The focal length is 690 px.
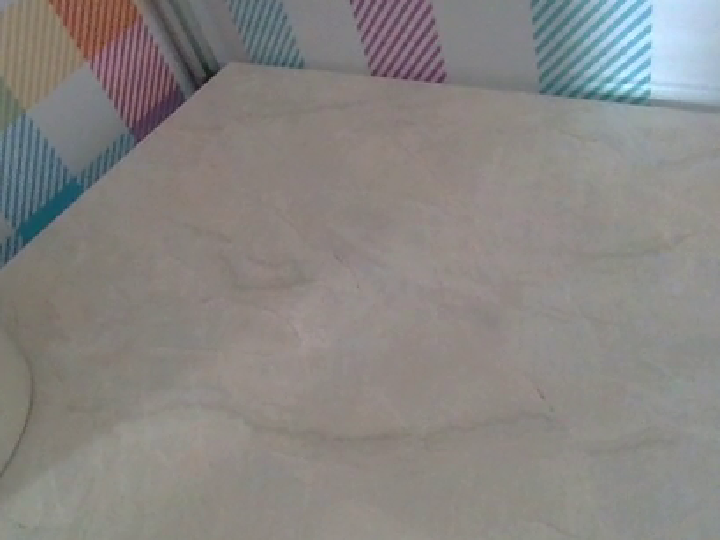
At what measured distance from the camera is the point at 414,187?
54.0cm

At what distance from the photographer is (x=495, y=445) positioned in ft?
1.20

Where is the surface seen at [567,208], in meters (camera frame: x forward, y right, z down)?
(0.476, 0.138, -0.040)

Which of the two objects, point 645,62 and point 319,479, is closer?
point 319,479

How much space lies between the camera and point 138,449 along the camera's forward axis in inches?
17.15

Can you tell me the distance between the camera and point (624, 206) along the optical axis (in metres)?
0.46

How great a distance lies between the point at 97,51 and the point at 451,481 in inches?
24.16

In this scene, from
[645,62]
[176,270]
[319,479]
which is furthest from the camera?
[176,270]

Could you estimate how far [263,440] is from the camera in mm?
413

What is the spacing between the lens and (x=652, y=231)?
1.447 feet

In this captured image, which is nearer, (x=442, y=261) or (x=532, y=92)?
(x=442, y=261)

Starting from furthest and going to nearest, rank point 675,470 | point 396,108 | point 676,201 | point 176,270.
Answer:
1. point 396,108
2. point 176,270
3. point 676,201
4. point 675,470

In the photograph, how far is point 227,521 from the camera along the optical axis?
37.9 centimetres

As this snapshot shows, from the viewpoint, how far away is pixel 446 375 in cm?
40.8

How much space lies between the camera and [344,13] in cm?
65.3

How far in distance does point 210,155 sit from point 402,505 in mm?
422

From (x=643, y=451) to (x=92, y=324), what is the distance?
1.339 ft

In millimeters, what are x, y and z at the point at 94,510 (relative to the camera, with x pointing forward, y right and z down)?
(410, -166, 150)

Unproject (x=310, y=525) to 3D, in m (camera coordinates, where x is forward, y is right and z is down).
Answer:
(0.364, -0.027, 0.138)

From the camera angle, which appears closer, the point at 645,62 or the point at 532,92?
the point at 645,62

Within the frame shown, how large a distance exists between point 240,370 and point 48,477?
0.486 ft

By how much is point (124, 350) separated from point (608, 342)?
33.6 cm
